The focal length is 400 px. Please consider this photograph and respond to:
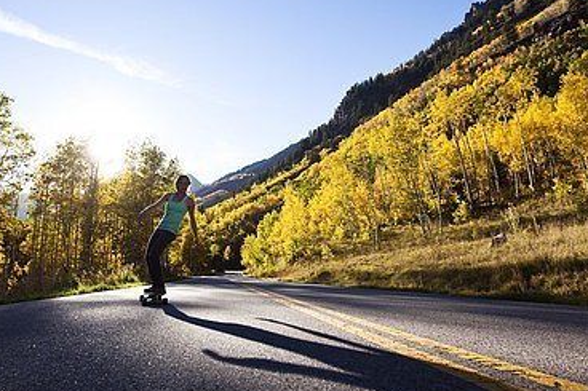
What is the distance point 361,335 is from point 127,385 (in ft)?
7.51

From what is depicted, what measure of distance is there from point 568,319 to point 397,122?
120 feet

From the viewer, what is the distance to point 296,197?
61.8m

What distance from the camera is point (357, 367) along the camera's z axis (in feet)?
8.73

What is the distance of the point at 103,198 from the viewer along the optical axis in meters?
32.3

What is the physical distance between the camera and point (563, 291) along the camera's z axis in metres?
10.2

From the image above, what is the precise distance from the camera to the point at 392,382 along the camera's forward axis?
7.65 feet

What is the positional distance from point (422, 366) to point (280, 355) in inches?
38.2

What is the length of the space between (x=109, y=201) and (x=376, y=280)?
21961mm

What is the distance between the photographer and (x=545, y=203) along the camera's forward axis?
125 ft

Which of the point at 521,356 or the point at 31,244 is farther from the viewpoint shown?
the point at 31,244

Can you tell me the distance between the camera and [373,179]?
4986cm

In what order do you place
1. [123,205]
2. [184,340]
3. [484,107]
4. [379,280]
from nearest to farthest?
[184,340] < [379,280] < [123,205] < [484,107]

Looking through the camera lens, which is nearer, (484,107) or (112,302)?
(112,302)

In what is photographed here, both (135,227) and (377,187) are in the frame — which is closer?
(135,227)

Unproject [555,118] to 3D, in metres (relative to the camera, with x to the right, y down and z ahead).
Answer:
(26.12, -7.91, 43.16)

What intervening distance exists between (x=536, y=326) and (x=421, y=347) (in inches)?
78.6

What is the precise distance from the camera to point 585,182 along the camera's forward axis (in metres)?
37.9

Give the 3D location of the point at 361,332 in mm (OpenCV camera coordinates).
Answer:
(628, 1315, 4063)

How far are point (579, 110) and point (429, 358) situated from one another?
4249 cm

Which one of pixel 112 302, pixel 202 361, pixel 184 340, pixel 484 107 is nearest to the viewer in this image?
pixel 202 361

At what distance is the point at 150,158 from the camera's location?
3076 centimetres

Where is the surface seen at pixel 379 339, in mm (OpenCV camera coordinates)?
(721, 1245, 3694)
